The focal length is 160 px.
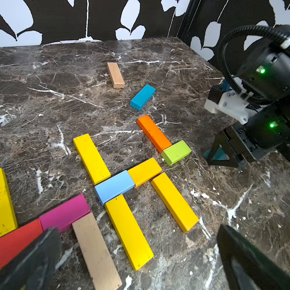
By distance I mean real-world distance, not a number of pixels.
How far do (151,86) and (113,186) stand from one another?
314mm

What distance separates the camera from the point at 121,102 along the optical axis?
1.309ft

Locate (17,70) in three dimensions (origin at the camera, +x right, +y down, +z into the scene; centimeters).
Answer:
(-30.2, -16.4, 36.2)

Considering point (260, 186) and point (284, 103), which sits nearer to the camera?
point (284, 103)

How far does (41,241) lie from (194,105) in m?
0.47

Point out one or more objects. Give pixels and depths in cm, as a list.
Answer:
- red block (9, 245): 18.6 cm

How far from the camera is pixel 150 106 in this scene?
42.0 centimetres

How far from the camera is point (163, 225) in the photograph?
0.27m

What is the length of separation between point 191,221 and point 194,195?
0.180 ft

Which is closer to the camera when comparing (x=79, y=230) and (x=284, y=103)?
(x=79, y=230)

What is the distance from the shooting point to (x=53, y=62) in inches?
16.21

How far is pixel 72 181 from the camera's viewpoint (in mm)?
262

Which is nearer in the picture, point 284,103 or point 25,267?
point 25,267

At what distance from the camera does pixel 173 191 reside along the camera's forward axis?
28.7 centimetres

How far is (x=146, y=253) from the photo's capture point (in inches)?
8.77

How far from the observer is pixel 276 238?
12.14 inches

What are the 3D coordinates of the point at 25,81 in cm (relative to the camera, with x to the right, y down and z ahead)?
(-27.2, -13.4, 35.0)

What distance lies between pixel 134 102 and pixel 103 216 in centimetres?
24.8
